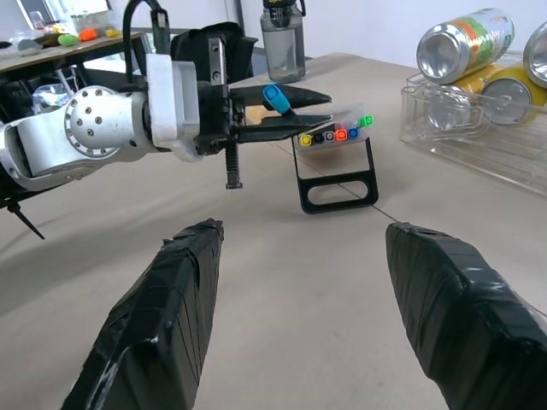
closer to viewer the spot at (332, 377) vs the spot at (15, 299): spot at (332, 377)
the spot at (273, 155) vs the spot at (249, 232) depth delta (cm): 11.9
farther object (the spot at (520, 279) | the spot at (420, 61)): spot at (420, 61)
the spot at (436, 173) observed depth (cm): 37.1
